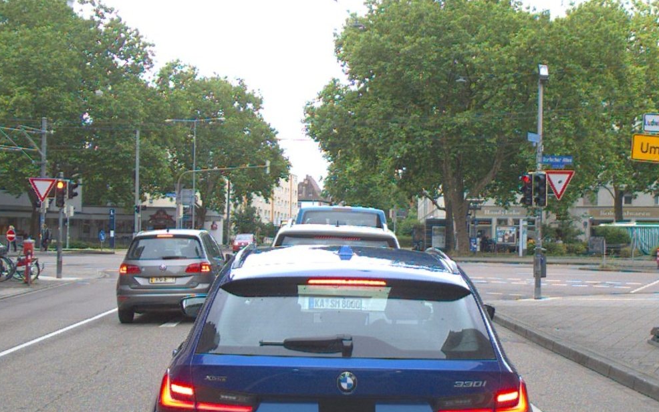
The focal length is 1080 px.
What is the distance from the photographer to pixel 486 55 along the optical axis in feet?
221

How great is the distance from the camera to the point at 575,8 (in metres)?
70.9

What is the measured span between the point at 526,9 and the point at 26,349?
65749mm

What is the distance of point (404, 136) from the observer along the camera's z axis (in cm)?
6850

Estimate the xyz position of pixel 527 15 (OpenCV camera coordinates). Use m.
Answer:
(12.52, -11.44, 68.10)

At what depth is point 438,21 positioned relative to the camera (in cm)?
7020

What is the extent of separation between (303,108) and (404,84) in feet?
26.7

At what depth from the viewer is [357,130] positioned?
232 feet

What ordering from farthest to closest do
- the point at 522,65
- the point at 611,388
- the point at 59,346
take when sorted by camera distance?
the point at 522,65 > the point at 59,346 > the point at 611,388

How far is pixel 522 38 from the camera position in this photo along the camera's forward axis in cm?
6978

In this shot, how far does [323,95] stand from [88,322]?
185ft

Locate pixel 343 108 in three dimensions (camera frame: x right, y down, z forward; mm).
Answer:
(955, -6167, 72247)

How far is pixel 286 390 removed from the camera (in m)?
4.27

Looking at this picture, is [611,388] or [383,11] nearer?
[611,388]

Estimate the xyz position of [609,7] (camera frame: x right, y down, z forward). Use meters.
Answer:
(19.30, -13.03, 74.10)

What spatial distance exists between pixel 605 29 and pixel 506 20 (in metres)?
6.38

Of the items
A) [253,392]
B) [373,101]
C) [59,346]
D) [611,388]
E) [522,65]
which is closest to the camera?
[253,392]

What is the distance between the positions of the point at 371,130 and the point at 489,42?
926 centimetres

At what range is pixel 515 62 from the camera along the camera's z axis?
6845 cm

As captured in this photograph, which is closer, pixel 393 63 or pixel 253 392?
pixel 253 392

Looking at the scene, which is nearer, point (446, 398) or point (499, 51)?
point (446, 398)

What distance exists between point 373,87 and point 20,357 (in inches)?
2490

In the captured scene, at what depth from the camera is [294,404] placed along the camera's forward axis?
4.30 metres
